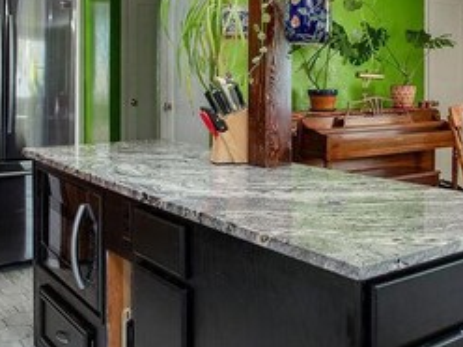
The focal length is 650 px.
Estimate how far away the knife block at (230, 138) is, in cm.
232.2
